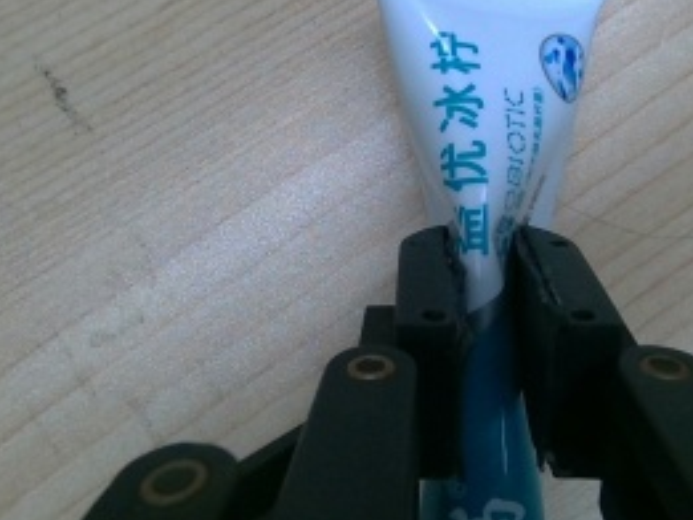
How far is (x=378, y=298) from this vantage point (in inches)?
4.76

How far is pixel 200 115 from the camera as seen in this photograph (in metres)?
0.12

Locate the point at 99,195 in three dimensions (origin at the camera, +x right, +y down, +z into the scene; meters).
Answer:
(-0.050, -0.014, 0.126)

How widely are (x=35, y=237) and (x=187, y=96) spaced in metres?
0.04

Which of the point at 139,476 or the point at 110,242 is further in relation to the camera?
the point at 110,242

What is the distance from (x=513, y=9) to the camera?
8.6 cm

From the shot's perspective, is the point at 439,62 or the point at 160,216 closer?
the point at 439,62

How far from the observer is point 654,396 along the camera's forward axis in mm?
62

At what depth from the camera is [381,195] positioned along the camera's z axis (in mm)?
120

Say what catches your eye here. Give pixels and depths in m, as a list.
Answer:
- white-and-blue tube [500,99]: 0.087 m

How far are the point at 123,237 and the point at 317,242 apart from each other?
0.04 m

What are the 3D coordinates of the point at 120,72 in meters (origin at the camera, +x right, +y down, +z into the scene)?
(-0.046, -0.039, 0.125)

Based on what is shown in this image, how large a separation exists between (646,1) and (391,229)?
74 mm

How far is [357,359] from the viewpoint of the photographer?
0.242 ft

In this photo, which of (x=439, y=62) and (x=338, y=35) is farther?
(x=338, y=35)

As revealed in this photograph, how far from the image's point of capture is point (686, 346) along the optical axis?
0.12m

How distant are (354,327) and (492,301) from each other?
0.04 meters

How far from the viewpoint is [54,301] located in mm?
127
